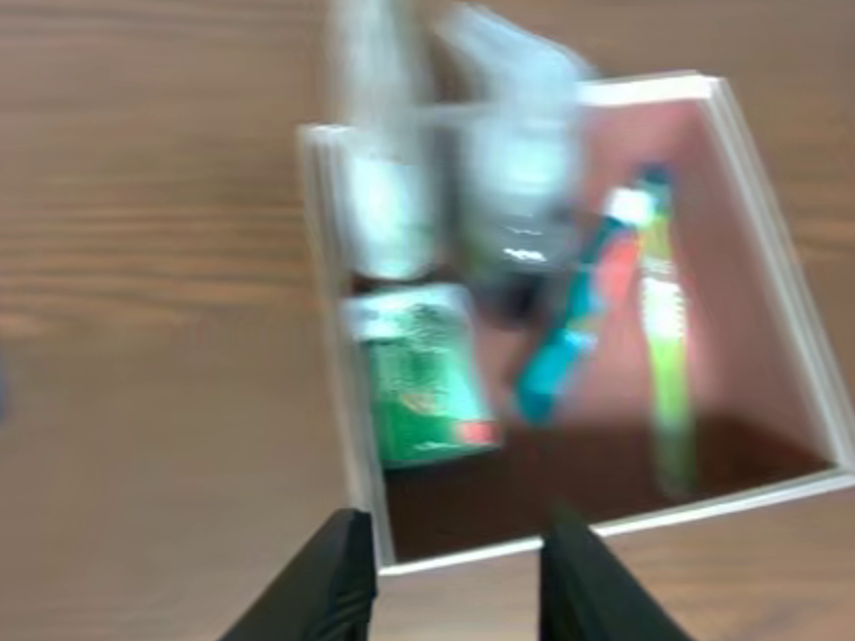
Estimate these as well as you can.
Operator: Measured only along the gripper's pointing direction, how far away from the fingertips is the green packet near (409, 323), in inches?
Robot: I'd say 8.7 inches.
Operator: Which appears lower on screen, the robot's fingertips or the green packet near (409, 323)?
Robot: The robot's fingertips are lower in the image.
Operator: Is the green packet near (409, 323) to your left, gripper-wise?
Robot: yes
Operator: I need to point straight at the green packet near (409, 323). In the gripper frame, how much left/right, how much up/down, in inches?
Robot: You'd move 0.6 inches left and 3.2 inches down.
